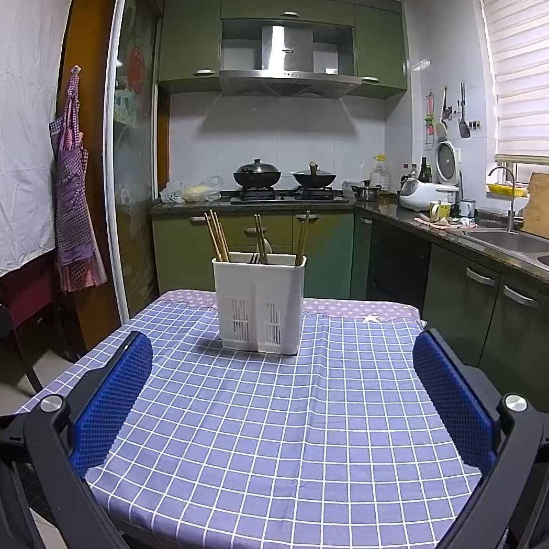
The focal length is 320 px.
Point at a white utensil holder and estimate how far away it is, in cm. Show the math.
Position in the image: (259, 299)
Edge pixels: (216, 299), (302, 305)
Size in the image = √((302 - 216)² + (305 - 299)²) = 86 px
Physical size ≈ 13.8 cm
Depth = focal length × physical size / size in the image = 320 × 13.8 / 86 = 51.3 cm
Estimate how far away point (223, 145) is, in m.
2.33
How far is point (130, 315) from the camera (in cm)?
150.4
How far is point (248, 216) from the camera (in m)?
1.94
